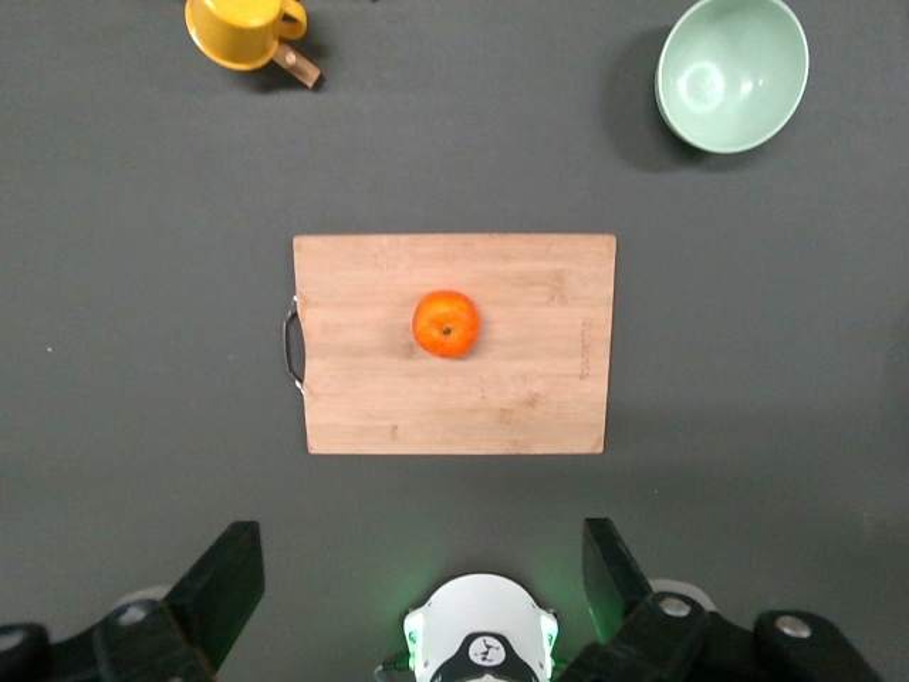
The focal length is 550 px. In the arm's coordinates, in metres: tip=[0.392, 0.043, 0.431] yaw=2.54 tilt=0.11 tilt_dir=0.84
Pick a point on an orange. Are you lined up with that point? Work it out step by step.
Orange: at (446, 318)
Spot straight below the gripper: (453, 335)
Offset right in the picture ≈ -0.007 m
Offset up in the picture ≈ 0.016 m
Picture right, in the arm's axes = (cos(yaw), sin(yaw)) = (cos(2.54), sin(2.54)) = (-0.824, 0.566)
Picture up, in the arm's axes = (-sin(yaw), cos(yaw)) = (-0.566, -0.824)
Move = offset right × picture right + offset up × picture up = -0.007 × (-0.824, 0.566) + 0.016 × (-0.566, -0.824) = (-0.003, -0.017) m
Target = tip + move = (0.392, 0.043) + (-0.003, -0.017) = (0.389, 0.026) m
Length of the move = √((-0.003)² + (-0.017)²) = 0.017 m
Lined up (within 0.02 m)? 0.017 < 0.02, so yes
